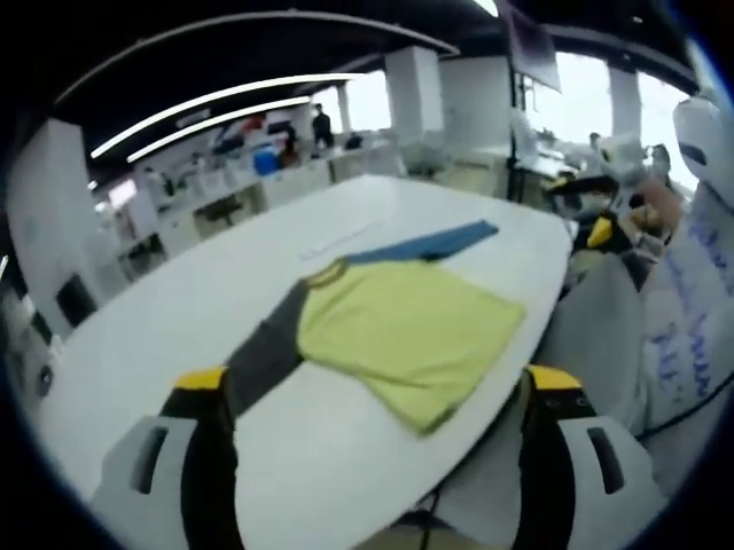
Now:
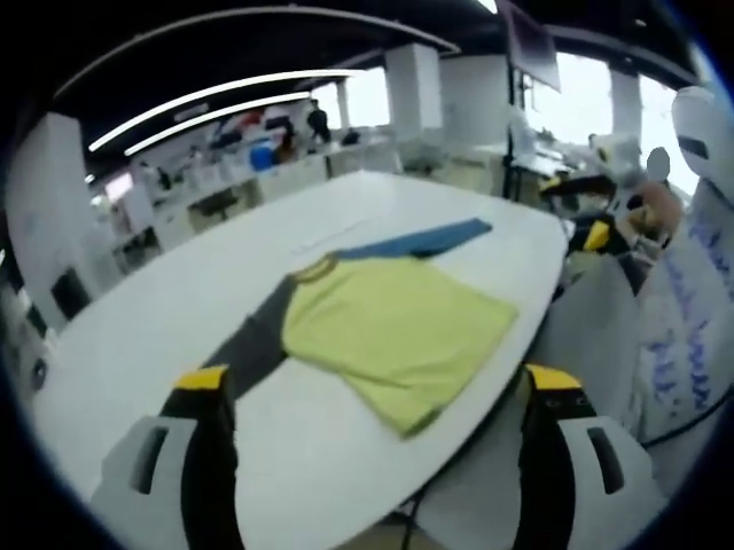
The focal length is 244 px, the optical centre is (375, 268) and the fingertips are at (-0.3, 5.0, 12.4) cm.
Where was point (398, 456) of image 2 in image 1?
[414, 454]
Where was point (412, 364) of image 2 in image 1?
[426, 365]
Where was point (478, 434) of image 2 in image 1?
[492, 431]
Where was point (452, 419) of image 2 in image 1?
[466, 417]
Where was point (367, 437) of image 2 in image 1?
[383, 436]
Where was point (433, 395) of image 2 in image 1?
[451, 393]
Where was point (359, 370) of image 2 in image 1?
[376, 372]
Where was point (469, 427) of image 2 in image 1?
[483, 424]
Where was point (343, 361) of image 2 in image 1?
[358, 363]
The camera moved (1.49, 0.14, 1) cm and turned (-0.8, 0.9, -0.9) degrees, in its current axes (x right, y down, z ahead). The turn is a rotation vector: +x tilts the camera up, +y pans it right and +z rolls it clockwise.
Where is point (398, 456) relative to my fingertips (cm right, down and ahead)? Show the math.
Match in image 1: (414, 454)
Lens distortion: too large to triangulate
Depth by eye ~ 22.4 cm
Right of the camera ~ 2.8 cm
Down from the camera ~ 22.1 cm
Offset = (right, down, depth) - fingertips = (2.8, 22.1, 22.4) - (-0.3, 5.0, 12.4) = (3.1, 17.1, 10.0) cm
Between the fingers? no
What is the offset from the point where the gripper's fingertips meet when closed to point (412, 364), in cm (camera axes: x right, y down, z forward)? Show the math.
Match in image 1: (426, 365)
Lens distortion: small
Without the rotation = (426, 365) rotated by (0.8, -0.9, 0.9) degrees = (420, 362)
Disparity in x = 420 - 412 = 8 px, too small to triangulate
Depth by eye ~ 33.0 cm
Right of the camera ~ 5.4 cm
Down from the camera ~ 13.8 cm
Offset = (right, down, depth) - fingertips = (5.4, 13.8, 33.0) - (-0.3, 5.0, 12.4) = (5.7, 8.8, 20.6) cm
Between the fingers? no
